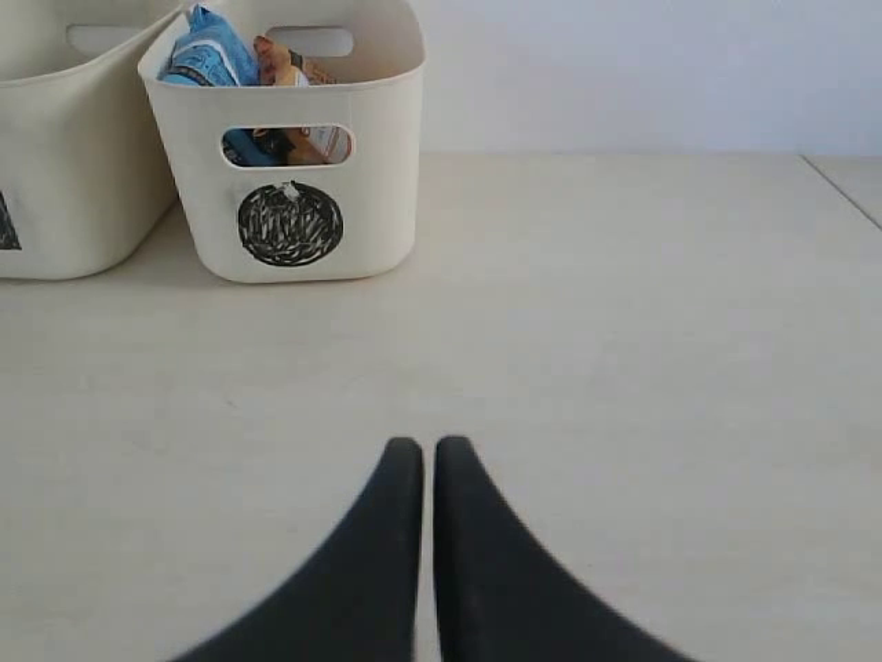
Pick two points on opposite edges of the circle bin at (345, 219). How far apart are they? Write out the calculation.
True size ≈ 15.7 cm
Edges: (164, 141), (418, 141)
Size in pixels = 418 - 164 = 254 px
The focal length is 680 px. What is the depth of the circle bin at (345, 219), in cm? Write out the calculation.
Depth = focal length * true size / size in pixels = 680 * 15.7 / 254 = 42.0 cm
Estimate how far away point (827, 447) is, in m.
0.36
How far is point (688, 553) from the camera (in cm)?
30.7
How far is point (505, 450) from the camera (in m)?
0.35
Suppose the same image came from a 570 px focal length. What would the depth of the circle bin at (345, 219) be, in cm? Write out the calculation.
Depth = focal length * true size / size in pixels = 570 * 15.7 / 254 = 35.2 cm
